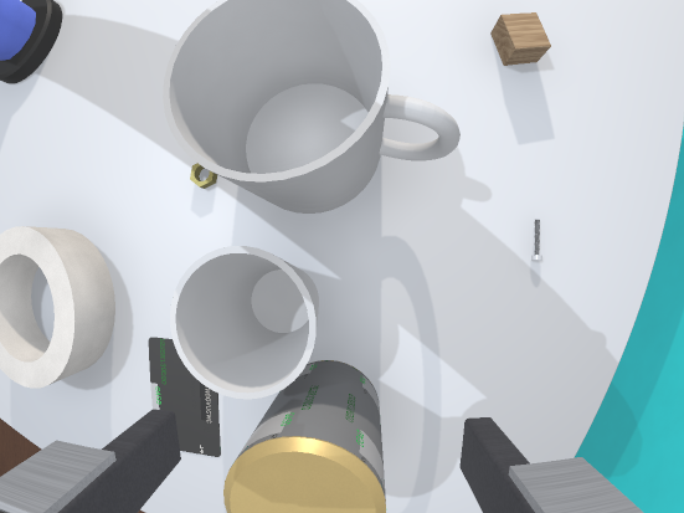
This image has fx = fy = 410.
To line the hand up with the mug at (292, 101), how far left or right, and how far up or down? Answer in millimetres. Answer in a sentence. Answer: Slide 28 millimeters to the left and 158 millimeters up.
In the gripper's own coordinates, how far up or down is the cup at (245, 322) from its approach axis? Answer in millimetres. Answer in a sentence. Answer: The cup at (245, 322) is 18 millimeters up.
Is the gripper currently to the right of the bolt, so that it must move left? Answer yes or no. Answer: No.
Is the arm lined up on the can, give or take 10 millimeters? Answer yes or no. Answer: No.
How much should the end effector move right or left, up or down, and forward or back to get to the nut? Answer in millimetres. Answer in a sentence. Answer: The move is 91 millimeters to the left, 111 millimeters up and 141 millimeters forward.
